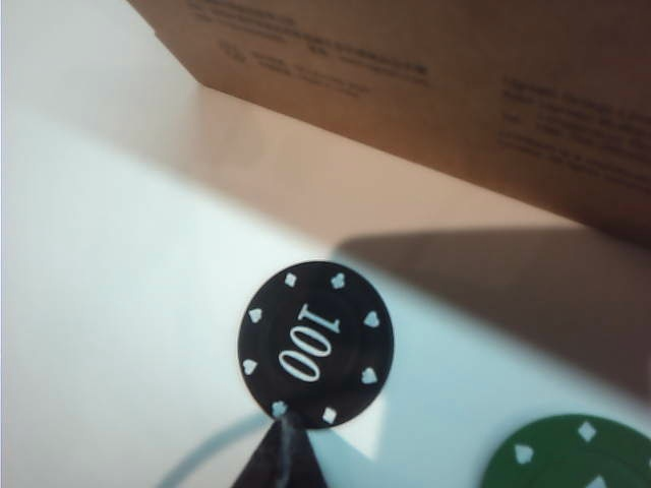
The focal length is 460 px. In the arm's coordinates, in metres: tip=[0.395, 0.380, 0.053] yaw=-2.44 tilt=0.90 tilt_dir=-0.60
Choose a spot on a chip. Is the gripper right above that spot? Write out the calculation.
Chip: pixel (315, 343)
Going straight down, the gripper lands at: (302, 420)
Offset right in the picture: about 0.002 m
Offset up in the picture: about 0.017 m
Picture right, in the arm's axes = (cos(yaw), sin(yaw)) = (cos(-2.44), sin(-2.44)) = (-0.764, -0.645)
Picture up, in the arm's axes = (-sin(yaw), cos(yaw)) = (0.645, -0.764)
Move = offset right * picture right + offset up * picture up = 0.002 * (-0.764, -0.645) + 0.017 * (0.645, -0.764) = (0.009, -0.014) m
Target = tip + move = (0.395, 0.380) + (0.009, -0.014) = (0.404, 0.366) m
Distance to move = sqrt(0.009^2 + (-0.014)^2) = 0.017 m
Lined up (within 0.02 m)? 0.017 < 0.02, so yes
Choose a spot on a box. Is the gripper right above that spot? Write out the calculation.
Box: pixel (521, 99)
Going straight down, the gripper lands at: (302, 420)
Offset right in the picture: about 0.047 m
Offset up in the picture: about 0.047 m
Picture right, in the arm's axes = (cos(yaw), sin(yaw)) = (cos(-2.44), sin(-2.44)) = (-0.764, -0.645)
Picture up, in the arm's axes = (-sin(yaw), cos(yaw)) = (0.645, -0.764)
Move = offset right * picture right + offset up * picture up = 0.047 * (-0.764, -0.645) + 0.047 * (0.645, -0.764) = (-0.006, -0.066) m
Target = tip + move = (0.395, 0.380) + (-0.006, -0.066) = (0.389, 0.314) m
Distance to move = sqrt((-0.006)^2 + (-0.066)^2) = 0.066 m
Lined up (within 0.02 m)? 0.066 >= 0.02, so no
